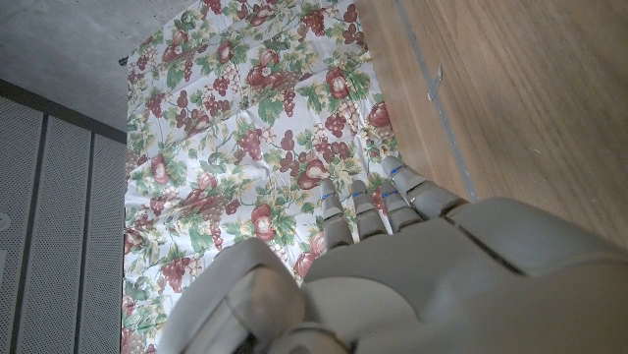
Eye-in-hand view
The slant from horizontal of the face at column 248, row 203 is 85 deg.
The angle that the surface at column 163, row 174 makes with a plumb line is 5 deg.
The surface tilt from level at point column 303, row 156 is 87 deg.
